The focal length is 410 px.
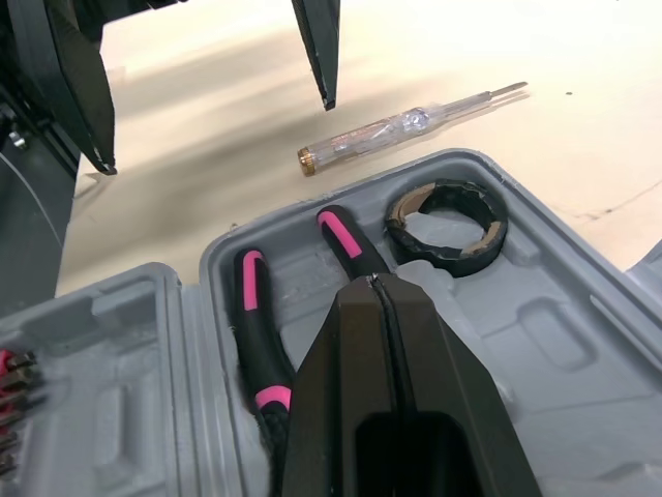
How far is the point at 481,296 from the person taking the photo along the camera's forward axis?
0.134 m

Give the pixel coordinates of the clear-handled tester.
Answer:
(404, 128)

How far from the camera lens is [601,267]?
4.74 inches

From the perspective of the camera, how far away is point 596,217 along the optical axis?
0.539 feet

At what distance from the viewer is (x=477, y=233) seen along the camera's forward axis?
15.2 cm

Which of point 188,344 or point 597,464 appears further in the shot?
point 188,344

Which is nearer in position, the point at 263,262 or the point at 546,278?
the point at 546,278

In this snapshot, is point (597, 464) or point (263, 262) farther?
point (263, 262)

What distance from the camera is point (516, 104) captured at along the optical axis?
230 mm

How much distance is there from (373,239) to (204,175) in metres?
0.126

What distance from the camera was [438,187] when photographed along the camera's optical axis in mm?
164

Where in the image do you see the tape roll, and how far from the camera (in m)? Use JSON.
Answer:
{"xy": [440, 258], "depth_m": 0.140}

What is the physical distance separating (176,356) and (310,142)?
0.498ft

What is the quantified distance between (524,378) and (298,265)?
90mm

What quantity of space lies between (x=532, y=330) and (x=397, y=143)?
13.4 centimetres

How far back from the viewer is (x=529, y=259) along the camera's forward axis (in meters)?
0.138

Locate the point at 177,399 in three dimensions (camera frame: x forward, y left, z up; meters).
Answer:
(0.123, 0.047, -0.045)

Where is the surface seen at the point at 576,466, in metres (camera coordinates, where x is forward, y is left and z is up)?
(0.096, -0.059, -0.052)

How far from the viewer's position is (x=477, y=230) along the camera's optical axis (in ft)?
0.505
